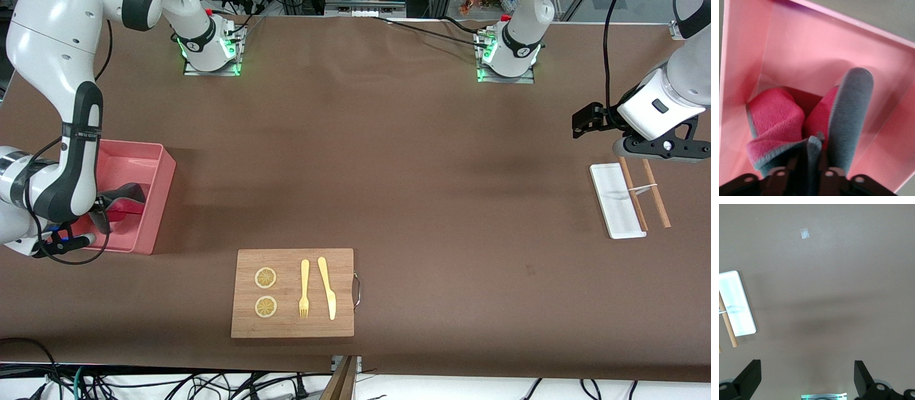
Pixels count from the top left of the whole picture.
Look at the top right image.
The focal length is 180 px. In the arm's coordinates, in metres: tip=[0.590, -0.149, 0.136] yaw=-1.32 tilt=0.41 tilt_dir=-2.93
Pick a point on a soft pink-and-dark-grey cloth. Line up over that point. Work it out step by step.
Soft pink-and-dark-grey cloth: pixel (812, 127)
Going straight down, the gripper lands at: (810, 160)
Offset right in the picture ≈ -0.002 m
Offset up in the picture ≈ -0.007 m, ignoring height (the point only appears above the landing spot because of the viewpoint)
Picture right, in the arm's axes = (cos(yaw), sin(yaw)) = (cos(-1.32), sin(-1.32)) = (0.248, -0.969)
Picture up, in the arm's axes = (-sin(yaw), cos(yaw)) = (0.969, 0.248)
Move = offset right × picture right + offset up × picture up = -0.002 × (0.248, -0.969) + (-0.007) × (0.969, 0.248) = (-0.007, 0.000) m
Target = tip + move = (0.590, -0.149) + (-0.007, 0.000) = (0.583, -0.149) m
Length of the move = √((-0.007)² + 0.000²) = 0.007 m
Already lined up (within 0.02 m)? 0.007 < 0.02, so yes
